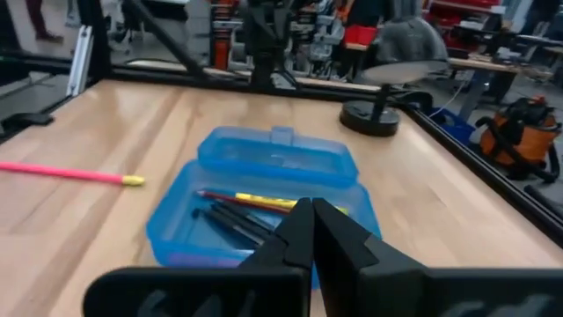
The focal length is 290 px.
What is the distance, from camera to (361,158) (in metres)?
0.48

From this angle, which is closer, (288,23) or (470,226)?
(470,226)

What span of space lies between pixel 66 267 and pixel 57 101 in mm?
387

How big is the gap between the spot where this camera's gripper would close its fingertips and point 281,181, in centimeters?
24.3

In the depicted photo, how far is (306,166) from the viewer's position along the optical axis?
1.434ft

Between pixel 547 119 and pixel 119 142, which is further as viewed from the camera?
pixel 547 119

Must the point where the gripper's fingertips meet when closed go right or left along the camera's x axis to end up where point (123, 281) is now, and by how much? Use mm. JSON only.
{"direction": "left", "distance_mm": 30}

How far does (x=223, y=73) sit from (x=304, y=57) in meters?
1.52

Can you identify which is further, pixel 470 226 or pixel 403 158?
pixel 403 158

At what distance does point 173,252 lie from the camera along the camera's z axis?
0.24 m

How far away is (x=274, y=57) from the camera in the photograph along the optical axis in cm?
65.7

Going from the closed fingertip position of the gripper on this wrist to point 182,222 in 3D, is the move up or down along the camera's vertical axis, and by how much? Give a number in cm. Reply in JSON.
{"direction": "down", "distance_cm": 4.8}

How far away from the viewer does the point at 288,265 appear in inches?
2.31

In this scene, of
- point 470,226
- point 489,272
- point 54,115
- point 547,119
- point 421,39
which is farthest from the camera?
point 547,119

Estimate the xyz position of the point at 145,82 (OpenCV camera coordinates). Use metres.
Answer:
(-0.310, -0.173, 0.640)

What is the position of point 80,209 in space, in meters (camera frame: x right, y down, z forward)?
(-0.215, 0.053, 0.301)

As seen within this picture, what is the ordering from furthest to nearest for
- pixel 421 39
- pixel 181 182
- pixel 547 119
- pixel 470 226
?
pixel 547 119 → pixel 421 39 → pixel 470 226 → pixel 181 182

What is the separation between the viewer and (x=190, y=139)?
45.7cm

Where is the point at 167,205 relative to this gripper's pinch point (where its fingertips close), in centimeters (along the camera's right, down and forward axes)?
(-12.5, 2.7, 17.3)

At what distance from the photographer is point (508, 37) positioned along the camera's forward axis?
2909 mm

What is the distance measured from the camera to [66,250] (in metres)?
0.26

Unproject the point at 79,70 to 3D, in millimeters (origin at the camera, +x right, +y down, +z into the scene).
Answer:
(-397, -172, 553)

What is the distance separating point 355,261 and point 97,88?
2.194 feet

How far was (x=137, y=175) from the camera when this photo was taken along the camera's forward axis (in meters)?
0.36

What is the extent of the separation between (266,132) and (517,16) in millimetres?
4332

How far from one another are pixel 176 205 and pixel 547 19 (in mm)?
4594

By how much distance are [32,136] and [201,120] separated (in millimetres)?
241
